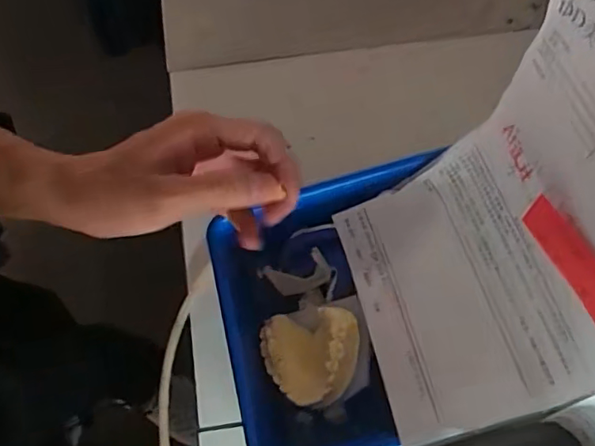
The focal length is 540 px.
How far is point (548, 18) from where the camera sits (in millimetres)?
235

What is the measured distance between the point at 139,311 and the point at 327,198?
0.364 meters

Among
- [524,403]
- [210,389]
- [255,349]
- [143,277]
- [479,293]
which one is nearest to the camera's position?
[524,403]

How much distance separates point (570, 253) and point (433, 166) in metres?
0.106

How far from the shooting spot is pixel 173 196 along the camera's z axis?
266 mm

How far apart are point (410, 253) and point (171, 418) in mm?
233

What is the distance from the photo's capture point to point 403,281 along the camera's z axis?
0.324 m

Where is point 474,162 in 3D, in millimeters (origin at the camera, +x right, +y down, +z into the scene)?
(103, -35, 310)

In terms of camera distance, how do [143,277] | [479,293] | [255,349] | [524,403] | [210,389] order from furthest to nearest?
[143,277] > [210,389] > [255,349] > [479,293] > [524,403]

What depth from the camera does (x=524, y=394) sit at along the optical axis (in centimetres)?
26.6

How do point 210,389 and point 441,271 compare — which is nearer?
point 441,271

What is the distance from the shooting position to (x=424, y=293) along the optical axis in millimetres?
316

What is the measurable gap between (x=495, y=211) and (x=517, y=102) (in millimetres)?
61

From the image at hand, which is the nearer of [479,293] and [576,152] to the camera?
[576,152]

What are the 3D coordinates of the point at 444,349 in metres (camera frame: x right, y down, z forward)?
(0.083, 0.071, 0.301)

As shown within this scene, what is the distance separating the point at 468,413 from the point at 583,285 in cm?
9.1

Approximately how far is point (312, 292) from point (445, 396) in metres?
0.106

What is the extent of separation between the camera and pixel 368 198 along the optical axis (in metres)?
0.341

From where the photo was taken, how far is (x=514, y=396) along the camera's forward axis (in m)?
0.268

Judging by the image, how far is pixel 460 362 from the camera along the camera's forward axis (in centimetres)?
29.2

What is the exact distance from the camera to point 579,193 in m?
0.237

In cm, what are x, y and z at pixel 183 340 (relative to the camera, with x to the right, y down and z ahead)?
(-9.0, 9.4, 43.2)

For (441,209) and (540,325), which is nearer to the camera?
(540,325)
